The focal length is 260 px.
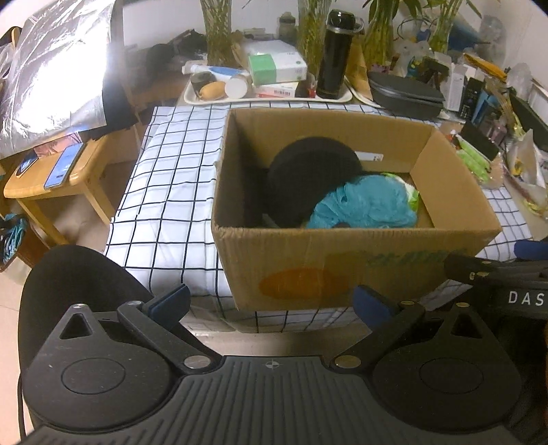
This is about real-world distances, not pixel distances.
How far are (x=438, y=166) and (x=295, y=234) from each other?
0.753 ft

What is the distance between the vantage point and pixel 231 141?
238 mm

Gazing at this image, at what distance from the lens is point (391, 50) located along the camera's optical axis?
58.3 centimetres

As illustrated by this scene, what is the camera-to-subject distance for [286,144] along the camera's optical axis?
0.932 feet

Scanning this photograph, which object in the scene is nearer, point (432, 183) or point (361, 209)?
point (361, 209)

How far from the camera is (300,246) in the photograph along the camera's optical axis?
0.567ft

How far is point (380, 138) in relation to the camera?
277 mm

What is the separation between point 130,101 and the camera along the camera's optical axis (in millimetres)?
674

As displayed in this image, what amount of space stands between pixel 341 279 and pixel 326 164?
0.408 ft

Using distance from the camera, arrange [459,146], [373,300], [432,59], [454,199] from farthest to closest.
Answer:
[432,59] > [459,146] > [454,199] > [373,300]

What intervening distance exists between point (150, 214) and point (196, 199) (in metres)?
0.078

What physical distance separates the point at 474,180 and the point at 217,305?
34.8 centimetres

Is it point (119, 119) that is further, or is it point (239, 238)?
point (119, 119)

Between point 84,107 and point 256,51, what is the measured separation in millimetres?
480

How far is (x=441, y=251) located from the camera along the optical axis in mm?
188

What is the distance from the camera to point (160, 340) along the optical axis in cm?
6.6

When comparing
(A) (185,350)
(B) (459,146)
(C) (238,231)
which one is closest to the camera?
(A) (185,350)

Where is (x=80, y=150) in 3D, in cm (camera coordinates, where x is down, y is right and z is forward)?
(-20.2, -49.7, 50.0)

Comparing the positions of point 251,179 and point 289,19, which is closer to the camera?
point 251,179

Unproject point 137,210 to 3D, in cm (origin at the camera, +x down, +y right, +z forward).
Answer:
(-2.9, -22.0, 37.5)

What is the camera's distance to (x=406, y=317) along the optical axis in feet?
0.252

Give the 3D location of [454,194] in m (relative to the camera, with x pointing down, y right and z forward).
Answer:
(-0.039, 0.210, 0.236)

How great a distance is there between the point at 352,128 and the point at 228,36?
551mm
